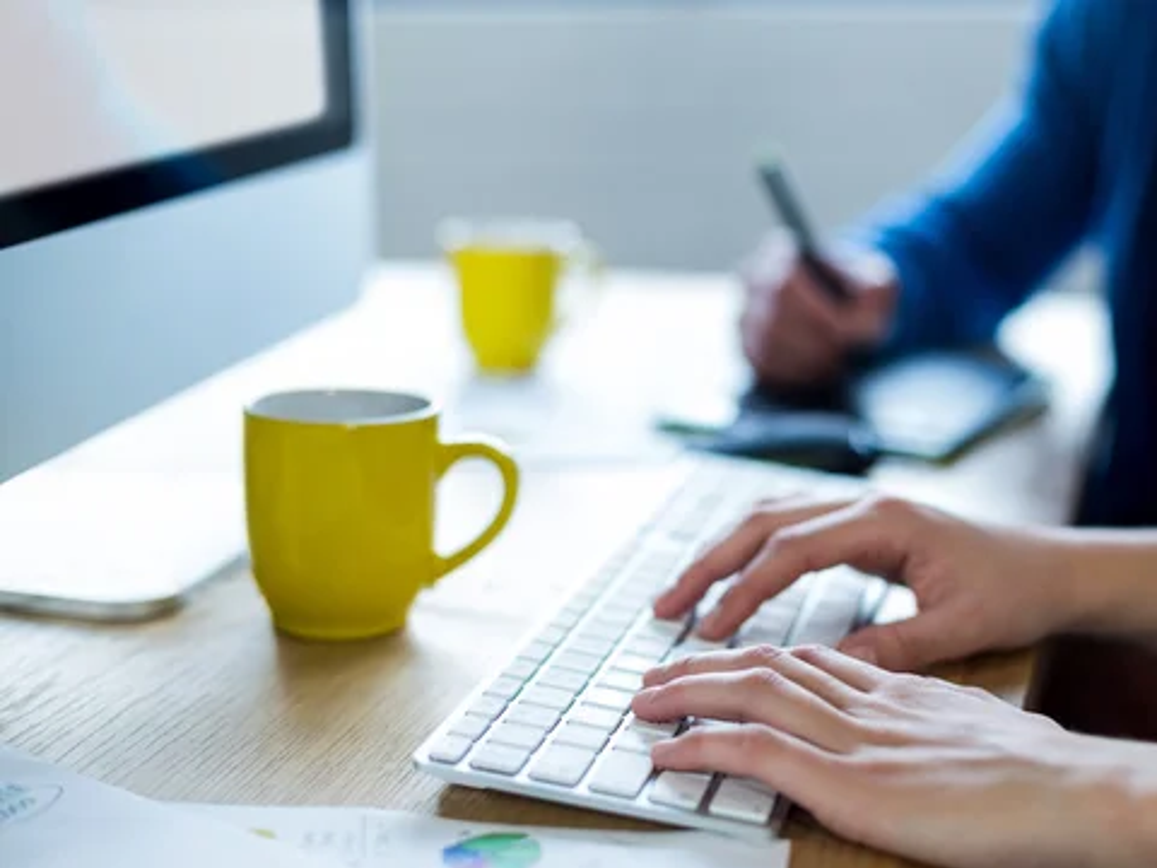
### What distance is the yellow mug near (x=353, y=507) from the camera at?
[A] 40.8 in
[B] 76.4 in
A

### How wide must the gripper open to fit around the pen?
0.5 in

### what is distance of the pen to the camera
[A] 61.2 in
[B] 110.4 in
A

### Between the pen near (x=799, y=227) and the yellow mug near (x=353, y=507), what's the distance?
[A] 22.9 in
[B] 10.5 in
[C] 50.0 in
A

